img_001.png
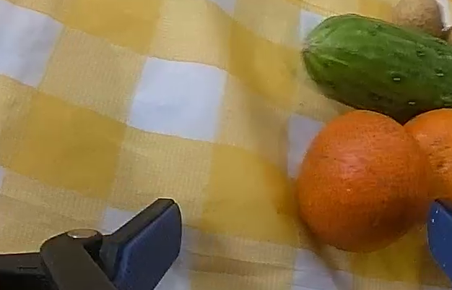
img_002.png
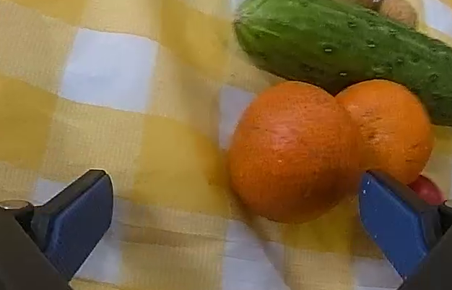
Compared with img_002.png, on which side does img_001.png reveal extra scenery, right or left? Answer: Left
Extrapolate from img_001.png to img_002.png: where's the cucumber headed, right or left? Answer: Left
